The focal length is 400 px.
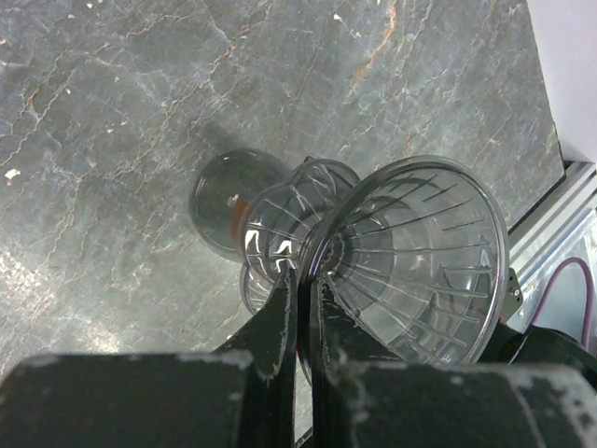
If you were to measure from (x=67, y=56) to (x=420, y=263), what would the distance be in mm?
249

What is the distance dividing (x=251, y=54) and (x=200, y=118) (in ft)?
0.209

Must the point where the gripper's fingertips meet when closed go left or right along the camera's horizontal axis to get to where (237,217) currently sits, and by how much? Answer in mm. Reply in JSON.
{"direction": "left", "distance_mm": 52}

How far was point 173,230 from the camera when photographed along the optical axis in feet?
1.026

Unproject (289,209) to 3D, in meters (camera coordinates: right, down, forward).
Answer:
(-0.004, -0.007, 0.204)

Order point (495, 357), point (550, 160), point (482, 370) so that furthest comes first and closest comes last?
point (550, 160) → point (495, 357) → point (482, 370)

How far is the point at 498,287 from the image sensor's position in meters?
0.173

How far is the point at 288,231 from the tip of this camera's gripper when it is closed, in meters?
0.054

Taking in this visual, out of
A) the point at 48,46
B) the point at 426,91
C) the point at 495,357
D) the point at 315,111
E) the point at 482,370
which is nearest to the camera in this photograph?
the point at 482,370

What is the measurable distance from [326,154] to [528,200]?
1.027 ft

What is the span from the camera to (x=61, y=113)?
0.264 metres

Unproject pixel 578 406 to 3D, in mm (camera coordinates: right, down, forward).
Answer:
(21, 14, 30)

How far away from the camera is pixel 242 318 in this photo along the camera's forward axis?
356 millimetres

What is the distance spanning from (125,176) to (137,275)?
0.247 feet

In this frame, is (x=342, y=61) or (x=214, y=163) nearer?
(x=214, y=163)

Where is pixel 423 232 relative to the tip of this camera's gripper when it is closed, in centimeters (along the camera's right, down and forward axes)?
(5.4, -1.5, 3.1)

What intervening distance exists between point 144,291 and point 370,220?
8.14 inches

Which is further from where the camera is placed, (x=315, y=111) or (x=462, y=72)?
(x=462, y=72)

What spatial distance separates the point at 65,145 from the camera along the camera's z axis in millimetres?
268

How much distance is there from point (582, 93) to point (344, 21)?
35.0 centimetres

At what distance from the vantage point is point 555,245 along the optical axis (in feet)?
1.823

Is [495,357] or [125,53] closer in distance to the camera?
[125,53]

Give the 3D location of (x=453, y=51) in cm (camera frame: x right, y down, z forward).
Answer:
(15.7, -17.4, 40.0)

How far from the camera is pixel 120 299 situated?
0.306 m

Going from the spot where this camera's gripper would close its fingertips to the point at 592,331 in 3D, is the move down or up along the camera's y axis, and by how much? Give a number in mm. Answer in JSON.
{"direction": "down", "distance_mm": 166}

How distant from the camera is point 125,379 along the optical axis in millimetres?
32

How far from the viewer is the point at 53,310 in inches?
11.28
